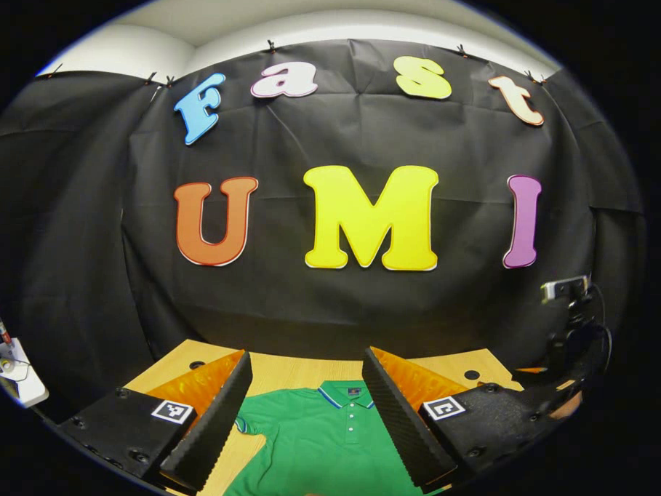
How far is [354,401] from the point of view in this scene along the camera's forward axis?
434 millimetres

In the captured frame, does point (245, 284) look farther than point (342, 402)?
Yes

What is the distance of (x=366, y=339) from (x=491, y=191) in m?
0.573

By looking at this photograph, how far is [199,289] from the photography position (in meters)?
0.603

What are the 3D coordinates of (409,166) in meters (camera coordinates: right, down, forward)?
(0.196, -0.226, 0.520)

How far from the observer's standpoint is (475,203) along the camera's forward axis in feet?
1.691

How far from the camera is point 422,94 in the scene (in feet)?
1.599

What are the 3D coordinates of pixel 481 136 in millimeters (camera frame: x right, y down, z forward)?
(442, -367, 491)

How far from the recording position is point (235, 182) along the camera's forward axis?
0.587m

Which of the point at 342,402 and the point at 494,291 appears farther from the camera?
the point at 494,291

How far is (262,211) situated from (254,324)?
357 millimetres

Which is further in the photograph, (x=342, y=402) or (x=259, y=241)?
(x=259, y=241)

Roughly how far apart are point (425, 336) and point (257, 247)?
540 mm

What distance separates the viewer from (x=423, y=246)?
1.758 feet

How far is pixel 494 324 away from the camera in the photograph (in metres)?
0.544

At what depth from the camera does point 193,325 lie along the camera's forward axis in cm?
62.4

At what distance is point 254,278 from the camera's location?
23.16 inches

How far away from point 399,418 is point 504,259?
2.014 feet

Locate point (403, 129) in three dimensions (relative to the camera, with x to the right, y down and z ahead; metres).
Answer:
(0.194, -0.351, 0.513)

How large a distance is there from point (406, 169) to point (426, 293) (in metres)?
0.354

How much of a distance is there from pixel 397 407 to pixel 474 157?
663 millimetres
